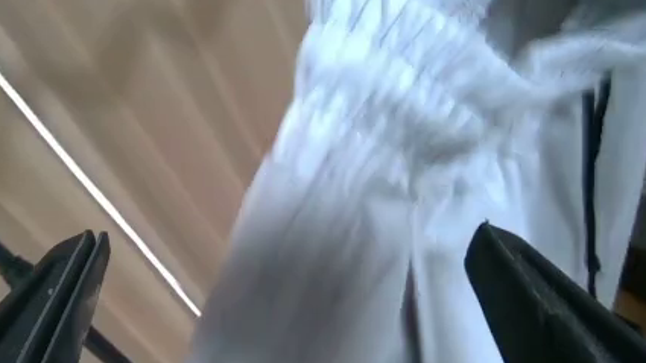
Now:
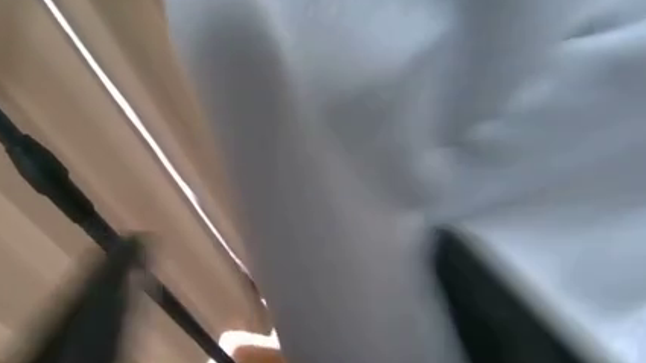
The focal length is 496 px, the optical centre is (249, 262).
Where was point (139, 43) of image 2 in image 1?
[115, 149]
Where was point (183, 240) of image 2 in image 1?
[164, 321]
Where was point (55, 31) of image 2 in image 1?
[38, 146]
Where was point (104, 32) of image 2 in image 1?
[83, 143]
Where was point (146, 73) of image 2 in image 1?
[123, 174]
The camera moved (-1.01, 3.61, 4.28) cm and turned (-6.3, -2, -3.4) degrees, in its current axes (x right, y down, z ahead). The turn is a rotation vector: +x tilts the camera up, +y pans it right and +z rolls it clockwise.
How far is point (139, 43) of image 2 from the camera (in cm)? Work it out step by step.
In image 1: (115, 149)
Lens distortion: small
Corrected for the turn = (115, 149) rotated by (6.3, 2, 3.4) degrees = (138, 84)
Parallax in y = 84 − 43 = 41 px
Pixels from centre = 84 − 262 = -178 px
Depth = (focal length × move down − pixels from centre × move ahead) / parallax = (496 × 3.61 − (-178) × 4.28) / 41 = (1790.56 − (-761.84)) / 41 = 2552.4 / 41 = 62.3 cm
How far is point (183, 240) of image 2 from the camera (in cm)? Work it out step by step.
In image 1: (164, 321)
Lens distortion: small
Corrected for the turn = (164, 321) rotated by (6.3, 2, 3.4) degrees = (181, 261)
Parallax in y = 261 − 240 = 21 px
Pixels from centre = 261 − 262 = -1 px
Depth = (focal length × move down − pixels from centre × move ahead) / parallax = (496 × 3.61 − (-1) × 4.28) / 21 = (1790.56 − (-4.28)) / 21 = 1794.84 / 21 = 85.5 cm
